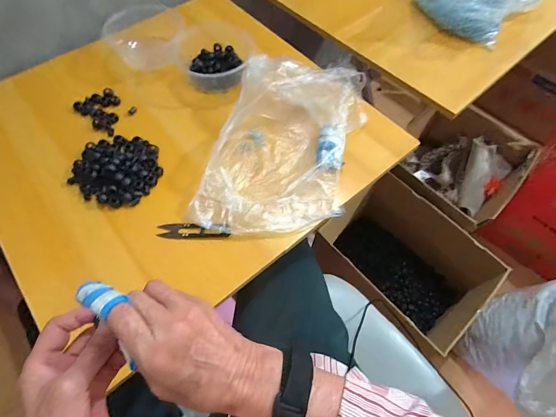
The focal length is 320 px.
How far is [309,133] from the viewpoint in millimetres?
544

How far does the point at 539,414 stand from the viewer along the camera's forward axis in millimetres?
406

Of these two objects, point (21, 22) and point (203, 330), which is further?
point (21, 22)

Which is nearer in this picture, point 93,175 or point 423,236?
point 93,175

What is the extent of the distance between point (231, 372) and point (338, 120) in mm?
396

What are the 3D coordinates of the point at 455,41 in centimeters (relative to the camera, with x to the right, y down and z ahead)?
(36.1, -34.1, 66.1)

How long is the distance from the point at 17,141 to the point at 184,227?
0.335 meters

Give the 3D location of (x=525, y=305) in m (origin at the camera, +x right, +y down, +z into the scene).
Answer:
(0.551, 0.216, 0.723)

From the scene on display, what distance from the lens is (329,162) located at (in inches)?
19.26

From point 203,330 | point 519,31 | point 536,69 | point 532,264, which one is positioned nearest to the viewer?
point 203,330

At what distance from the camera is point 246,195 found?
480 millimetres

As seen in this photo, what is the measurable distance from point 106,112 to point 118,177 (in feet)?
0.531

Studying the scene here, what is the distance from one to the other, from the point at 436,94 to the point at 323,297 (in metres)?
0.421

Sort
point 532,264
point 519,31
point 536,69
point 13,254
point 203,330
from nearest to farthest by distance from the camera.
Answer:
1. point 203,330
2. point 13,254
3. point 519,31
4. point 532,264
5. point 536,69

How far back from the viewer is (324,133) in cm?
51.5

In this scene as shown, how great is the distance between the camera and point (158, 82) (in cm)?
60.6

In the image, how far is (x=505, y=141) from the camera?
2.947ft

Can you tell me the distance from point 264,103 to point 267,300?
1.108ft

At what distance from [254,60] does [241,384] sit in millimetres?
482

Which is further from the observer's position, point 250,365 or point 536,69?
point 536,69

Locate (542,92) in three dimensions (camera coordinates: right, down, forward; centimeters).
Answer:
(91.0, -39.7, 111.6)

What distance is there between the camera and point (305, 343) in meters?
0.463

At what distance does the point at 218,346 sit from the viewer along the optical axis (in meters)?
0.253
